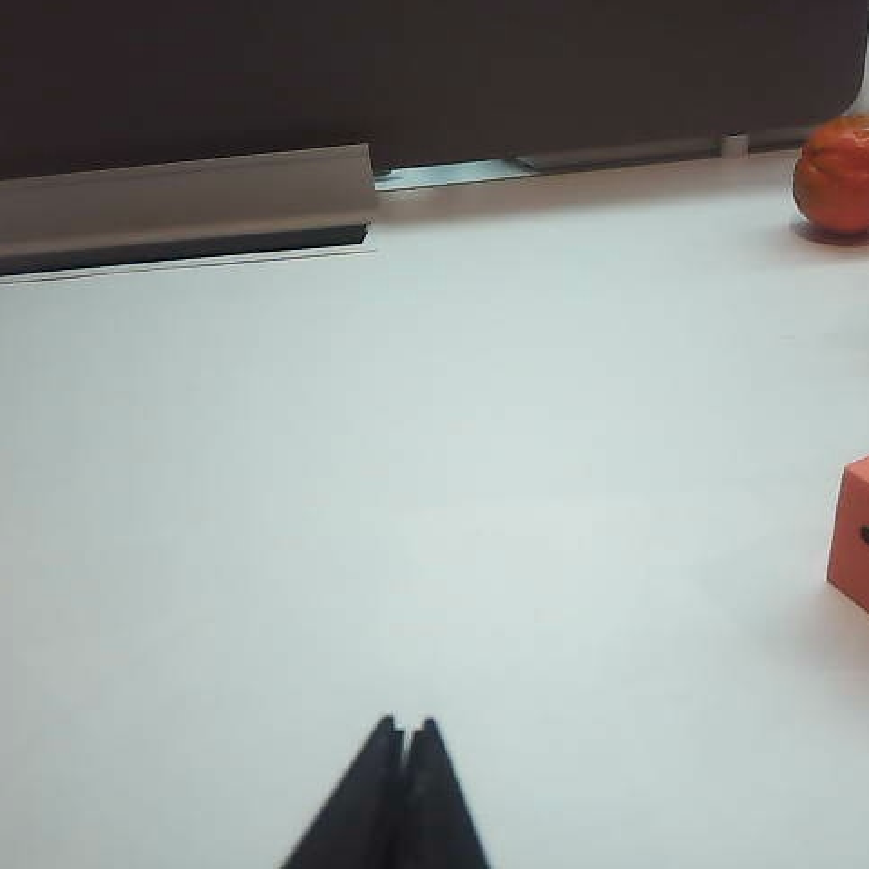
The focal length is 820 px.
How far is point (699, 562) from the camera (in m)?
0.313
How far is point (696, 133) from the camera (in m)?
0.719
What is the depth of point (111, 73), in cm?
69.4
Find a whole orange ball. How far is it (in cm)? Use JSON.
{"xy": [860, 167], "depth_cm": 51.4}
